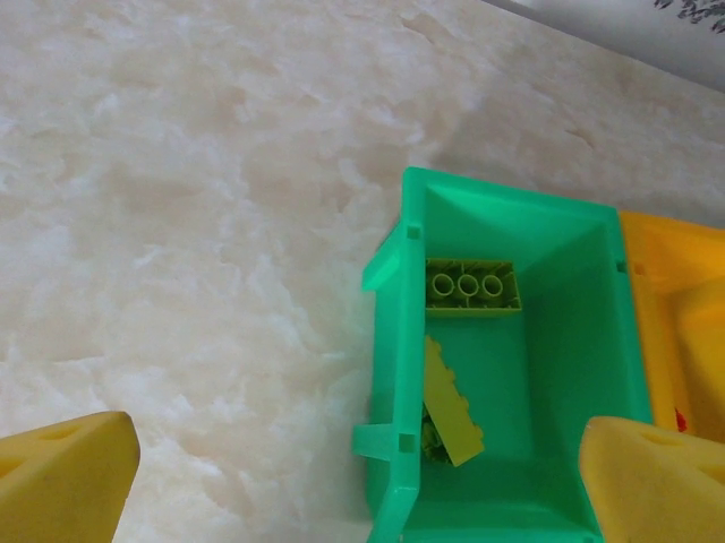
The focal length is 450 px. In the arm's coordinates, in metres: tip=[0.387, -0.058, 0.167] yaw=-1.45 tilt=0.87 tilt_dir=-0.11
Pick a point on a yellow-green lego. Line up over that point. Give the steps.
Yellow-green lego: at (461, 438)
Where the gripper would land: (277, 447)
Offset right in the picture ≈ 0.085 m
Offset up in the picture ≈ 0.005 m
Picture right, in the arm's axes = (cos(yaw), sin(yaw)) = (cos(-1.45), sin(-1.45)) = (0.121, -0.993)
Picture up, in the arm's axes = (-sin(yaw), cos(yaw)) = (0.993, 0.121)
Move = offset right × picture right + offset up × picture up = 0.085 × (0.121, -0.993) + 0.005 × (0.993, 0.121) = (0.015, -0.084) m
Goal = tip + move = (0.387, -0.058) + (0.015, -0.084) = (0.402, -0.142) m
Length of the move = √(0.015² + (-0.084)²) = 0.085 m
Lined up before moving (within 0.02 m)? 0.085 ≥ 0.02, so no
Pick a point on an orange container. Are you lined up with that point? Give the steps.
Orange container: at (675, 257)
Where the gripper would land: (277, 447)
Offset right in the picture ≈ 0.222 m
Offset up in the picture ≈ 0.108 m
Picture right, in the arm's axes = (cos(yaw), sin(yaw)) = (cos(-1.45), sin(-1.45)) = (0.121, -0.993)
Picture up, in the arm's axes = (-sin(yaw), cos(yaw)) = (0.993, 0.121)
Move = offset right × picture right + offset up × picture up = 0.222 × (0.121, -0.993) + 0.108 × (0.993, 0.121) = (0.134, -0.207) m
Goal = tip + move = (0.387, -0.058) + (0.134, -0.207) = (0.521, -0.265) m
Length of the move = √(0.134² + (-0.207)²) = 0.247 m
Lined up (within 0.02 m)? 0.247 ≥ 0.02, so no
